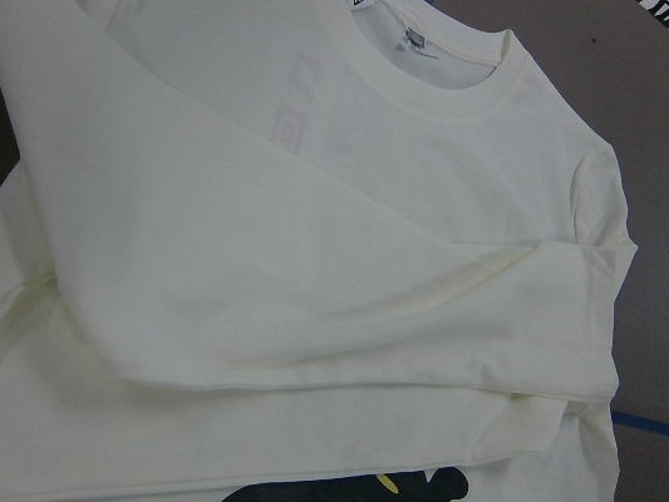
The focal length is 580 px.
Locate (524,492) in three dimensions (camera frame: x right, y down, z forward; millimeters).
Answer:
(131, 167, 402)

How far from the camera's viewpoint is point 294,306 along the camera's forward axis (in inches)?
12.77

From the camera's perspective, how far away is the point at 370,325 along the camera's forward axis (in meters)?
0.35

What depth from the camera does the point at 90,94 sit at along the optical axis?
0.926 feet

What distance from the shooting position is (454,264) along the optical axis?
39.3 cm

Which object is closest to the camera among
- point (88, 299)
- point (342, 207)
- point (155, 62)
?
point (88, 299)

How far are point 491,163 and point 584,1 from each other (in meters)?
0.21

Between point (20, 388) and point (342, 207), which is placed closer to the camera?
point (20, 388)

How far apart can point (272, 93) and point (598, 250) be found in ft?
0.99

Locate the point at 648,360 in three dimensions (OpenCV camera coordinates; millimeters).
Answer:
(274, 96, 503)

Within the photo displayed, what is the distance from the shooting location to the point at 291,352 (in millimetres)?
319

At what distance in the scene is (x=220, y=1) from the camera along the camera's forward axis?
0.33m

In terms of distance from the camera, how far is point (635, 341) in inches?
19.58

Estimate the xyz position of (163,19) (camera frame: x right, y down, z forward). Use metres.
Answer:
(-0.089, -0.121, 0.306)

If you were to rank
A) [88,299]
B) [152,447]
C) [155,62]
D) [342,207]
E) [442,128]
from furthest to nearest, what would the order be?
1. [442,128]
2. [342,207]
3. [155,62]
4. [152,447]
5. [88,299]

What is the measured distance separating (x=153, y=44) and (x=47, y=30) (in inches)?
1.96

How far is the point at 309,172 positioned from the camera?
13.43 inches

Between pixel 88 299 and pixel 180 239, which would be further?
pixel 180 239

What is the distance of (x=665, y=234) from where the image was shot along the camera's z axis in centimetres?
54.3

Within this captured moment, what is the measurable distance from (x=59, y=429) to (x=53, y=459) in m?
0.01

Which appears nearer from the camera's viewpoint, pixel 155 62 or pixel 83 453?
pixel 83 453

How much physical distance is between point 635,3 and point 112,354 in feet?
1.90

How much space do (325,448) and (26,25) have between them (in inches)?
10.14
